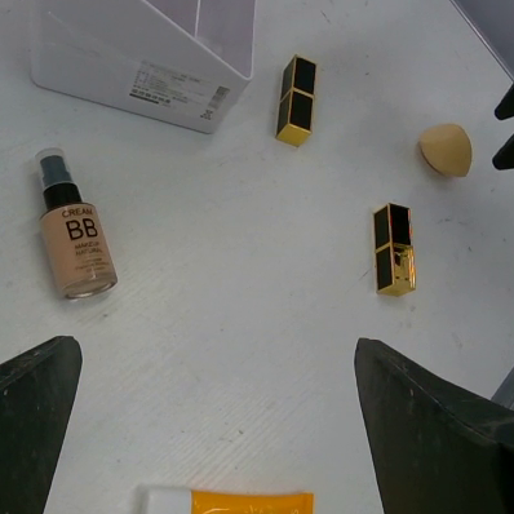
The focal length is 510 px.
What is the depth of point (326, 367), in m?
0.386
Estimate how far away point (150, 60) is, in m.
0.325
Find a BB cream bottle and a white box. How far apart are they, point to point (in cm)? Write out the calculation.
BB cream bottle: at (75, 230), depth: about 30.7 cm
White box: at (140, 54), depth: about 32.2 cm
Offset across the image: about 12.0 cm
Depth offset = 32.2 - 30.7 = 1.5 cm
Total distance = sqrt(offset across the image^2 + depth offset^2) = sqrt(12.0^2 + 1.5^2) = 12.1 cm
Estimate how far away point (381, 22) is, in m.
0.523
